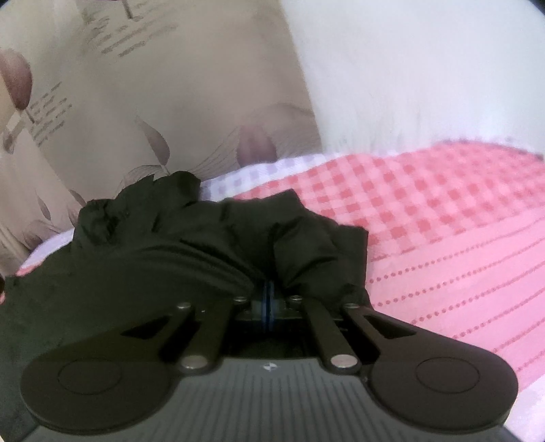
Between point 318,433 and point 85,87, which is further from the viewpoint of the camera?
point 85,87

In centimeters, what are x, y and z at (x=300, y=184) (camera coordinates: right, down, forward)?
(3.6, -4.8, 29.3)

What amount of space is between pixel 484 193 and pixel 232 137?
326 millimetres

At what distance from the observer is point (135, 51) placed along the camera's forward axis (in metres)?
0.238

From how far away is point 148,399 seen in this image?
39mm

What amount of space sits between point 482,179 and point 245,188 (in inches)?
11.56

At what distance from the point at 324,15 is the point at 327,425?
38.1cm

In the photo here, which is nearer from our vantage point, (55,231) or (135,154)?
(135,154)

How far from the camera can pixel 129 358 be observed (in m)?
0.051

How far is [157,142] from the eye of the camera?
0.354m

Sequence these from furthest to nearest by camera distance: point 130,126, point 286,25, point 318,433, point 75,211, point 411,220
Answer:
point 75,211
point 130,126
point 286,25
point 411,220
point 318,433

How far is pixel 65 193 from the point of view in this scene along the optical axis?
45.9 cm

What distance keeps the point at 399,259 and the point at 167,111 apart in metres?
0.336

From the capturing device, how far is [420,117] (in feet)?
1.013

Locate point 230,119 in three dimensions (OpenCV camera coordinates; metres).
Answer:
(-0.054, -0.146, 0.326)

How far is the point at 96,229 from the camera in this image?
301mm

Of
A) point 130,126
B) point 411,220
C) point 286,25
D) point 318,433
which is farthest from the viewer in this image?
point 130,126

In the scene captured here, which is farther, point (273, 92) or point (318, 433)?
point (273, 92)

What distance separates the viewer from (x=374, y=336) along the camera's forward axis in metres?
0.064

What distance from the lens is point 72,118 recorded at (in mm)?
311

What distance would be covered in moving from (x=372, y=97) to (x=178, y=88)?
0.269m

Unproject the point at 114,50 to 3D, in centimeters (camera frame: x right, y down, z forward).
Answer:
(-21.0, -23.7, 23.2)

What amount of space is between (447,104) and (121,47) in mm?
479
